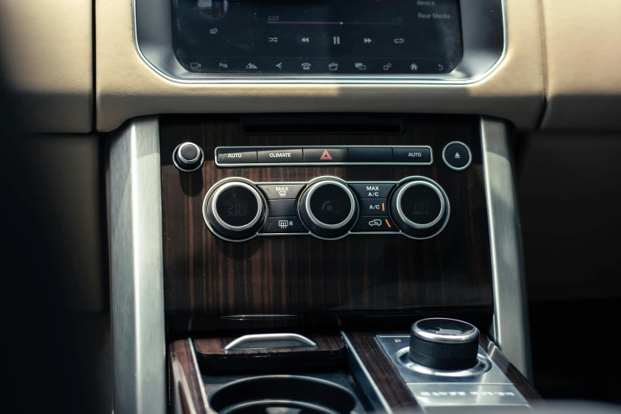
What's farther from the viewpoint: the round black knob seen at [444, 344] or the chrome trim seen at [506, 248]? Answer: chrome trim
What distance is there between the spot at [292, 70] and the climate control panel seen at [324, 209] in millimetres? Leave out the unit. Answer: 123
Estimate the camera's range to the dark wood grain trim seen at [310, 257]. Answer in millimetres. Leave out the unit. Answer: 809
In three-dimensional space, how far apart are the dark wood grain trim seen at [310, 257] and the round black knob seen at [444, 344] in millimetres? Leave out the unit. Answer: 143
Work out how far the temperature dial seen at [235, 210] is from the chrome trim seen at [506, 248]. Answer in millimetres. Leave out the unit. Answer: 232
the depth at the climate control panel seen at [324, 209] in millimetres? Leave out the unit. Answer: 810
